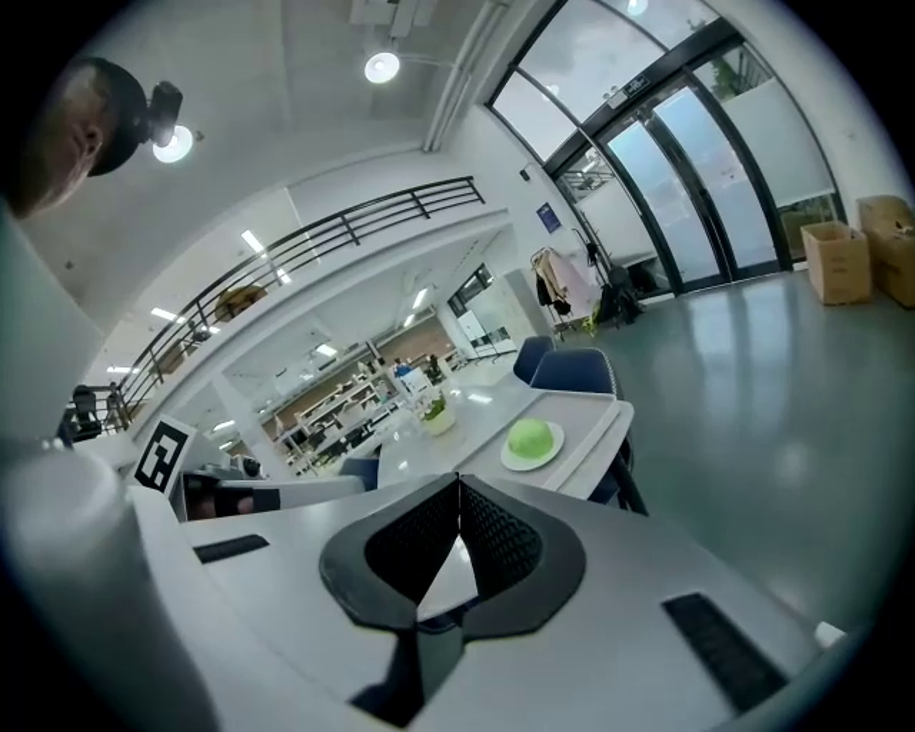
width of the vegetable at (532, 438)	9.9 cm.
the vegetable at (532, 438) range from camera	43.1 cm.
